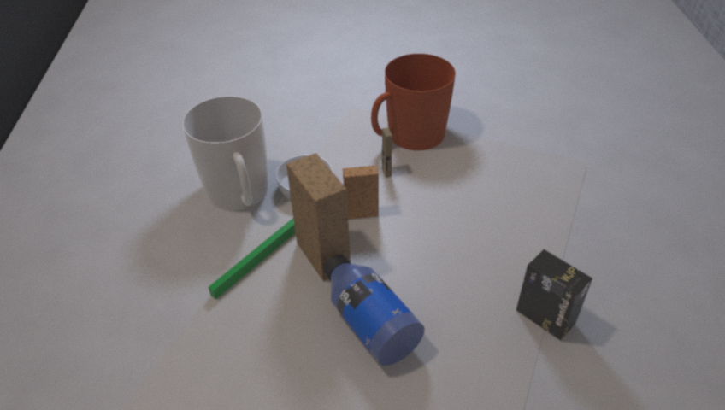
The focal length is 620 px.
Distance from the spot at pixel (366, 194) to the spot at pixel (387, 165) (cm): 8
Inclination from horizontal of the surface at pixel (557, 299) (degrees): 90
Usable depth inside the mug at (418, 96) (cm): 10
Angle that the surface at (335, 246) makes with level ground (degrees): 90
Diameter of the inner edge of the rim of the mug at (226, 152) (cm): 9
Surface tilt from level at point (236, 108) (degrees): 89
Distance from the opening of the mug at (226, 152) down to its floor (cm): 11
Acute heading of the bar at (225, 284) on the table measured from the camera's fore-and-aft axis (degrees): 40
